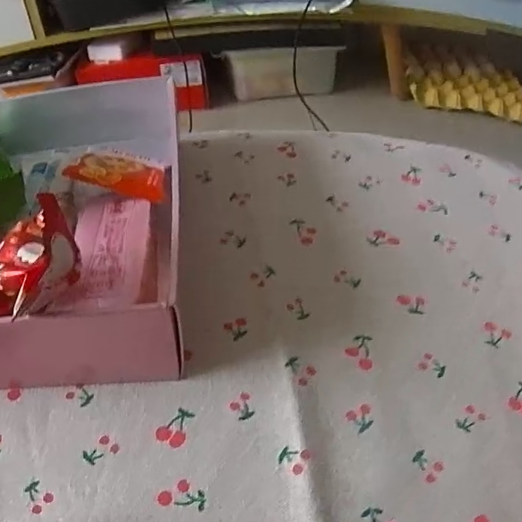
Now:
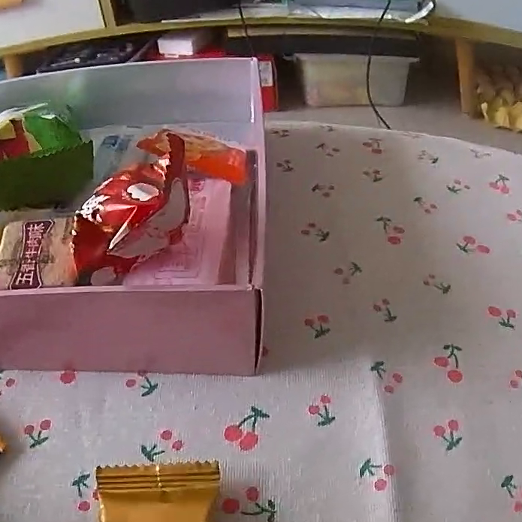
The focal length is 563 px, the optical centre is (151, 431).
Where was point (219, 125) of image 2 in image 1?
[140, 143]
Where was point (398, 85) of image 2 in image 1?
[327, 73]
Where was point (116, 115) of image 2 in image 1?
[44, 140]
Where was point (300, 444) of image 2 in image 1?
[223, 438]
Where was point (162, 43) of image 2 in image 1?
[92, 50]
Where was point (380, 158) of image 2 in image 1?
[294, 162]
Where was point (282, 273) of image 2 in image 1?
[201, 282]
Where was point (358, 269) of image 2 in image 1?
[273, 272]
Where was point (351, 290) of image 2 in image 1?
[266, 292]
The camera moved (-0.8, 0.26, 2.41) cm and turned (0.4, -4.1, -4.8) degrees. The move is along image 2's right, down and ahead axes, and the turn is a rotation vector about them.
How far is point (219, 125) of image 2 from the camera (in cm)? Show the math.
In image 1: (140, 143)
Lens distortion: too large to triangulate
Depth by eye: about 29.4 cm
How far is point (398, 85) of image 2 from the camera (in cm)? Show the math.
In image 1: (327, 73)
Lens distortion: too large to triangulate
Depth by eye: about 78.9 cm
